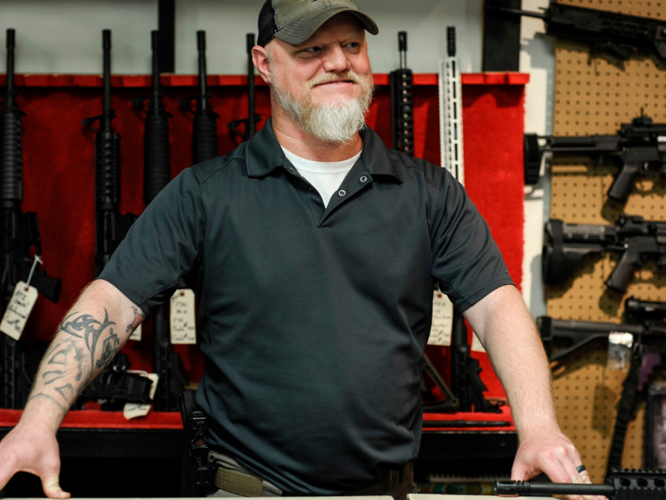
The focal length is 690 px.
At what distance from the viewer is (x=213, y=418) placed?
1.47 metres

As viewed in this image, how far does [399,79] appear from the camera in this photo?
102 inches

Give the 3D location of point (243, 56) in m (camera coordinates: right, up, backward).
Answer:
(-0.36, 0.78, -2.76)

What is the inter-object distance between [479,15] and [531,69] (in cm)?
31

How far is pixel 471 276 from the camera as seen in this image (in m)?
1.48

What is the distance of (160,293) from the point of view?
1410 mm

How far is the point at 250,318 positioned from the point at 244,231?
0.59 ft

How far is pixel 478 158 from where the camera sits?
107 inches

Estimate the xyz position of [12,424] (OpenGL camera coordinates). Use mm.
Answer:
(-1062, -578, -2266)

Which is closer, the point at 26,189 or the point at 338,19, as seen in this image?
the point at 338,19

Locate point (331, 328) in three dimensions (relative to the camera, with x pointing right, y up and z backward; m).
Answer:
(0.00, -0.16, -1.40)

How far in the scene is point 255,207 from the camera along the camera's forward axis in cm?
147

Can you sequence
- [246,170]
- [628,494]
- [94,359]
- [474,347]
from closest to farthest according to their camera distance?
[628,494], [94,359], [246,170], [474,347]

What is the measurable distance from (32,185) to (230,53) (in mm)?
935

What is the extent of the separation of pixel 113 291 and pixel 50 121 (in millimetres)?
1548

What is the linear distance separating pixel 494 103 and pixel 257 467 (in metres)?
1.83

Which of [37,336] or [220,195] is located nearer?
[220,195]

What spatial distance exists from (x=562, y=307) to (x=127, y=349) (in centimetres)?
171

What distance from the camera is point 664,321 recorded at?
283 cm

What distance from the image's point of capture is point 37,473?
103 centimetres

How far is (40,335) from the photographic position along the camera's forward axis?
2.62m

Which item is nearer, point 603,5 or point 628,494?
point 628,494

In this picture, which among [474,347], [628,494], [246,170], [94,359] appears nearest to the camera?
[628,494]
